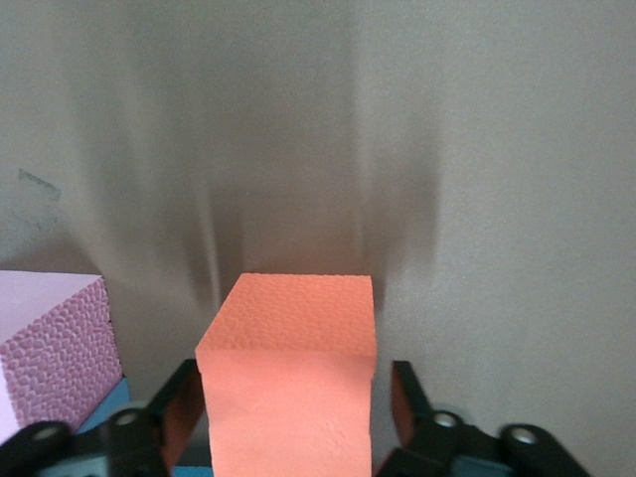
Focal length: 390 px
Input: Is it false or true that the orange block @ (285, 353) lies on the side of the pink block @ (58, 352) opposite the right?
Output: False
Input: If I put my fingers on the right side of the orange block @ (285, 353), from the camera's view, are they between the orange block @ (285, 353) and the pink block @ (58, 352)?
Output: No
